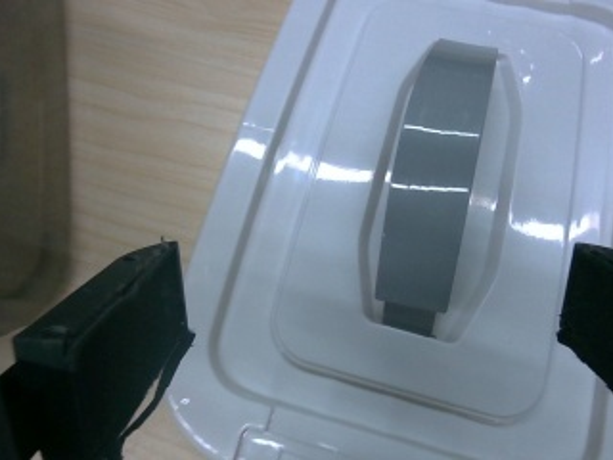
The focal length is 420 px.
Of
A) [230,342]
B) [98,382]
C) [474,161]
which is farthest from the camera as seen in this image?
[230,342]

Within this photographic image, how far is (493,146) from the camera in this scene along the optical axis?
6.91 inches

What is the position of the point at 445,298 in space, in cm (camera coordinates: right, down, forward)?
(4.4, 2.2, 12.9)

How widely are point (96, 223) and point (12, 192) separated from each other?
42 mm

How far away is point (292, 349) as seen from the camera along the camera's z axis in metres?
0.158

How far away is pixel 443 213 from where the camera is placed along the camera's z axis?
12.5cm

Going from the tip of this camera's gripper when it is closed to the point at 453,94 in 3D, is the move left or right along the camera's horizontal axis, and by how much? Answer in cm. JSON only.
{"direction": "right", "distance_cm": 3.1}

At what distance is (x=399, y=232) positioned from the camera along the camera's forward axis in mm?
129

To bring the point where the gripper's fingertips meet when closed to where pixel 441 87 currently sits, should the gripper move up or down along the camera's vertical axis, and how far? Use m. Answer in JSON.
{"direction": "up", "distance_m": 0.056}

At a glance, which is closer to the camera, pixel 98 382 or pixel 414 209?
pixel 98 382

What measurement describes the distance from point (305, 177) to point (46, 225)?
0.365 ft

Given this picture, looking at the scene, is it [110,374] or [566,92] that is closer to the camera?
[110,374]

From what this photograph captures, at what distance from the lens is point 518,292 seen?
15.7cm

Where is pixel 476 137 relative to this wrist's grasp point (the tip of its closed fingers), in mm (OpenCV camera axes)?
(36, -37, 14)

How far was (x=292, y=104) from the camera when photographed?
184mm

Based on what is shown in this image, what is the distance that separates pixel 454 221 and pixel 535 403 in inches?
3.09

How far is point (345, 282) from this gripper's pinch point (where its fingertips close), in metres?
0.055

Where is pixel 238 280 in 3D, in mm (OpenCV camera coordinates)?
(-27, 20, 167)

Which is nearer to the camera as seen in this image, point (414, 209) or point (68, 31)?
point (414, 209)

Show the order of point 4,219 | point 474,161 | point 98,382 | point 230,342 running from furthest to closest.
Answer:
point 4,219
point 230,342
point 474,161
point 98,382

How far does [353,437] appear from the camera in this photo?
139 mm

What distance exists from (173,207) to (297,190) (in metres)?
0.053

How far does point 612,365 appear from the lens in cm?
7.4

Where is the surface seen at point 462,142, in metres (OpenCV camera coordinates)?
(0.049, -0.027, 0.126)

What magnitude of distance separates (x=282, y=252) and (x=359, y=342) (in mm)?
47

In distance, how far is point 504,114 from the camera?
0.179 meters
